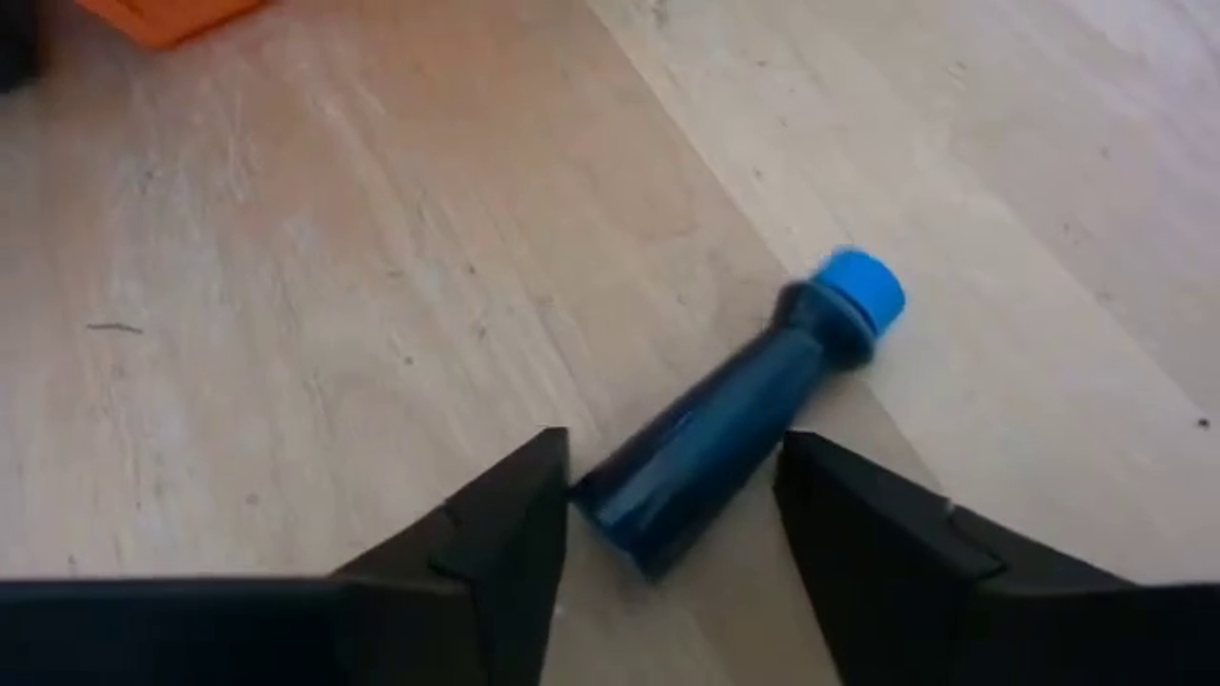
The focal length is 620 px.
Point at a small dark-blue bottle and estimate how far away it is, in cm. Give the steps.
Position in the image: (734, 408)
Endpoints: (608, 541), (884, 264)
Apparent size = sqrt((884 - 608)^2 + (541 - 264)^2) = 391 px
Actual size ≈ 6.0 cm
Distance = focal length * actual size / apparent size = 620 * 6.0 / 391 = 9.5 cm
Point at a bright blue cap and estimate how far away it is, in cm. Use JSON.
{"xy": [853, 286], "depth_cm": 9.4}
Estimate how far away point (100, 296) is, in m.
0.116
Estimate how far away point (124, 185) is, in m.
0.124
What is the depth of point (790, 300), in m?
0.098
